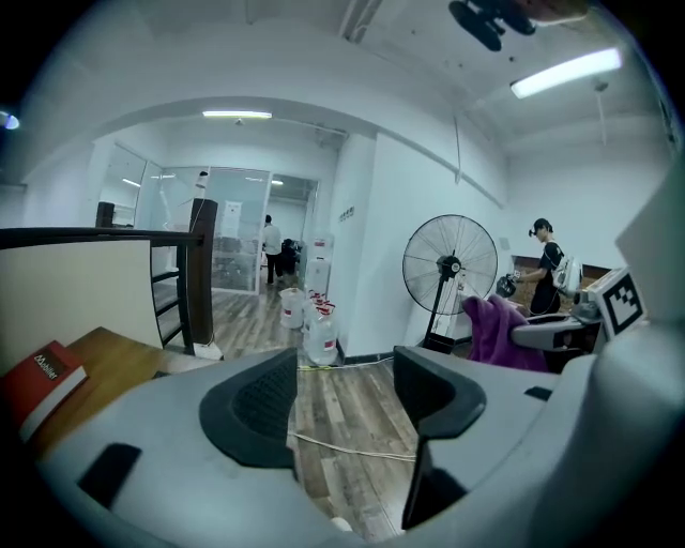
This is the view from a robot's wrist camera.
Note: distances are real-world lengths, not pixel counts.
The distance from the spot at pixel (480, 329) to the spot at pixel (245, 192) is three hundred sixty-three centimetres.
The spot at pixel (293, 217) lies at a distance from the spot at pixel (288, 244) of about sixty-three centimetres.
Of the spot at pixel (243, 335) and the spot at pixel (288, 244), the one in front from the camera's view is the spot at pixel (243, 335).
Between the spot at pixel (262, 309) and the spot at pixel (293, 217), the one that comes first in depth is the spot at pixel (262, 309).
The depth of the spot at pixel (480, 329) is twenty centimetres.
